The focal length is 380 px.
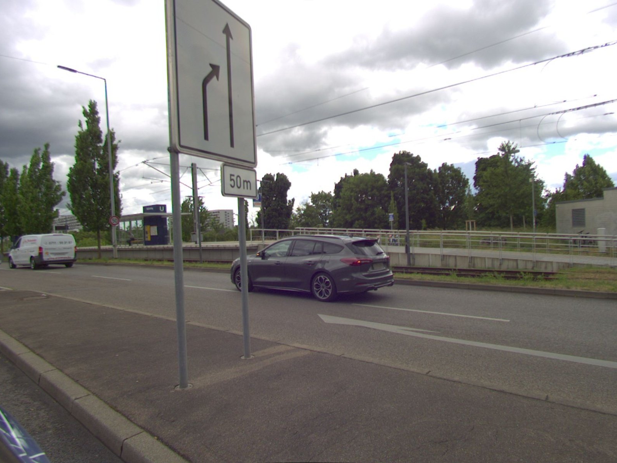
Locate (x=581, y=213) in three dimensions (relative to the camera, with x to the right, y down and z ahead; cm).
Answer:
(2005, -132, 2812)

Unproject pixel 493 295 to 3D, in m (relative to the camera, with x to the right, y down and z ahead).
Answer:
(4.29, 1.44, 8.91)

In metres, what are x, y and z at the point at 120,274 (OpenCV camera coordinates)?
(-8.08, 1.79, 16.62)

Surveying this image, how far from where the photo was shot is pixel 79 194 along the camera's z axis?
25.0 meters

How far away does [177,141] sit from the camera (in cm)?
323

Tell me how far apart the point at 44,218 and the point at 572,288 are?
3675cm

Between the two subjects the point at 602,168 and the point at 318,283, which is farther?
the point at 602,168

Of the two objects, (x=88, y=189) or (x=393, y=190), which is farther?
(x=393, y=190)

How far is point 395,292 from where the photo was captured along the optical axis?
7.64m

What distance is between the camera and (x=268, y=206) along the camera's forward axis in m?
57.7

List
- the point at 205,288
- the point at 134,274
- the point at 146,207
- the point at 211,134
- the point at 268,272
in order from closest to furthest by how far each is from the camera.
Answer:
the point at 211,134 < the point at 268,272 < the point at 205,288 < the point at 134,274 < the point at 146,207

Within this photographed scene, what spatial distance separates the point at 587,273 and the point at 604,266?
158cm

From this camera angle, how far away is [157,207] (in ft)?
113

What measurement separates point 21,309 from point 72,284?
239 inches

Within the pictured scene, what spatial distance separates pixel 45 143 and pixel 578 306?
3961 centimetres

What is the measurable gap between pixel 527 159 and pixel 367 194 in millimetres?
18327

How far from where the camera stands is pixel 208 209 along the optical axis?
5409cm

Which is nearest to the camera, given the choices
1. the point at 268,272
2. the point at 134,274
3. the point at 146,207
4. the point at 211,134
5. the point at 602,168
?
the point at 211,134

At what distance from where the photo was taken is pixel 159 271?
17570 mm

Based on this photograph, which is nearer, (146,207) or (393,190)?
(146,207)

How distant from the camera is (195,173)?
31.2m

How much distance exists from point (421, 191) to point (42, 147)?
120 ft

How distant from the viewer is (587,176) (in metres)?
40.1
